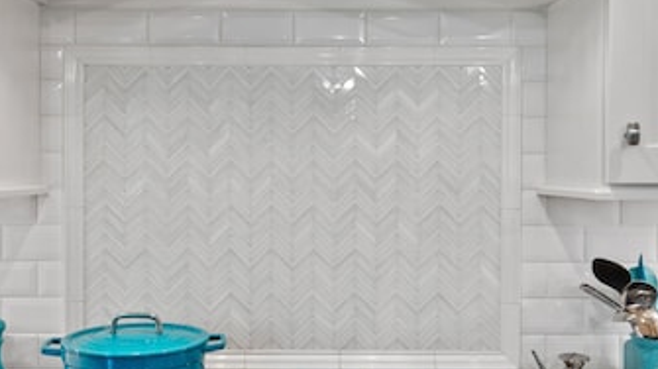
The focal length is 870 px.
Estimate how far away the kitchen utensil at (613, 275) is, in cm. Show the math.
Edges: (591, 262), (629, 284)
Actual size ≈ 9.5 cm
Size in the image = √((629 − 591)² + (284 − 262)²) = 44 px
Distance = focal length × actual size ÷ size in the image = 870 × 9.5 ÷ 44 = 187.8 cm
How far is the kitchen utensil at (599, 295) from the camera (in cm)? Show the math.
Edges: (580, 284), (623, 310)
Actual size ≈ 11.1 cm
Size in the image = √((623 − 580)² + (310 − 284)²) = 50 px
Distance = focal length × actual size ÷ size in the image = 870 × 11.1 ÷ 50 = 193.1 cm
